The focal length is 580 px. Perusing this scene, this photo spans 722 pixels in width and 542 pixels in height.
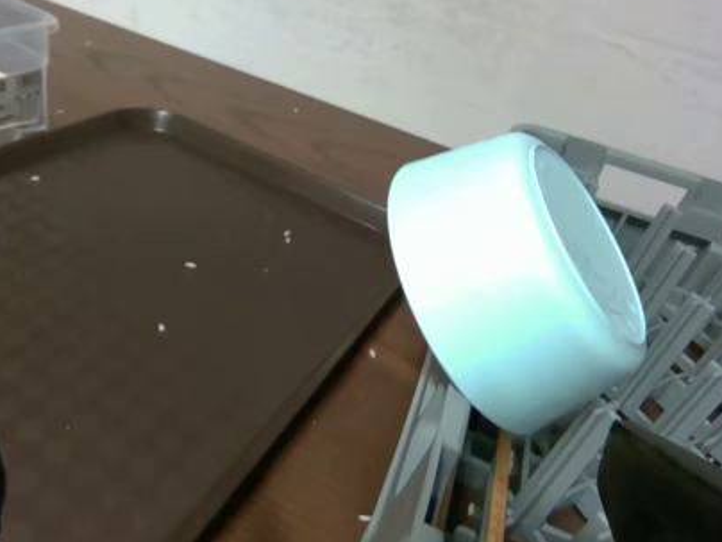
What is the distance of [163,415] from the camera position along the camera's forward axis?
27.6cm

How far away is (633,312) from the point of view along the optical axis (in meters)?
0.223

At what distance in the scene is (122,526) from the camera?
0.756 feet

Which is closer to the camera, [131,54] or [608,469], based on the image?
[608,469]

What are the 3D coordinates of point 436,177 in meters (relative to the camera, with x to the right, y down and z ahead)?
(0.027, -0.034, 0.214)

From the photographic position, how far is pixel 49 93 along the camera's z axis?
0.520m

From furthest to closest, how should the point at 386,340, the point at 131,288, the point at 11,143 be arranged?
the point at 11,143
the point at 386,340
the point at 131,288

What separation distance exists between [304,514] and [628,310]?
0.159 m

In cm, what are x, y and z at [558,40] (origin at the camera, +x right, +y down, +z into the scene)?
(17.7, -20.8, 53.7)

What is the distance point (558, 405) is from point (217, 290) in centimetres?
22.2

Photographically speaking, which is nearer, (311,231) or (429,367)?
(429,367)

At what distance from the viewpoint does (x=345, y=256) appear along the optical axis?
419 mm

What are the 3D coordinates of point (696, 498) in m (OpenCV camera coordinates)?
(0.042, 0.028, 0.077)

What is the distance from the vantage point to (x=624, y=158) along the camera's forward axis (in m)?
0.429

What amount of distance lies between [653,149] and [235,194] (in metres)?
0.382

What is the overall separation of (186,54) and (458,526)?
2.007 ft

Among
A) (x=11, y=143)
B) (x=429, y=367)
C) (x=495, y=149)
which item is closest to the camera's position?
(x=495, y=149)

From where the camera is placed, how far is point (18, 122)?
0.412 meters

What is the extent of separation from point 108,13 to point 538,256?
717 mm

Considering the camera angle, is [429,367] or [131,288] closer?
[429,367]

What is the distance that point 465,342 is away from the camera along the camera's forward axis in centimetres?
19.2

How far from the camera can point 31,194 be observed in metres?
0.387

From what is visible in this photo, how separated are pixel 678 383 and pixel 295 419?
0.750 feet
